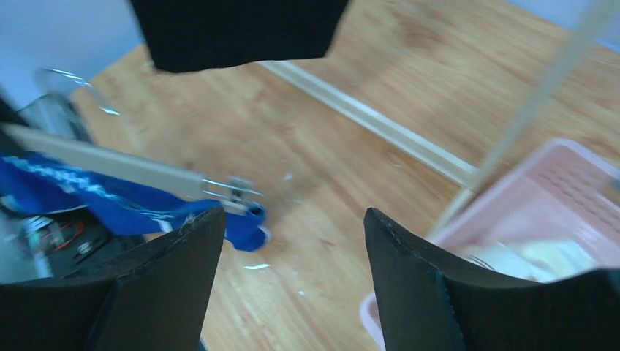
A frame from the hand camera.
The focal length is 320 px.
Is point (137, 62) in front of point (183, 232), as seen from the camera?
=> no
how about point (396, 67), is it farther than 76 centimetres from the camera
=> no
I'd like the distance from the camera to point (565, 208). Use cm. Answer in a sentence.
=> Point (565, 208) sits about 38.0 centimetres away.
Of point (491, 37) and point (163, 183), which is a longer way from the camera? Answer in a sentence.
=> Point (491, 37), it's more distant.
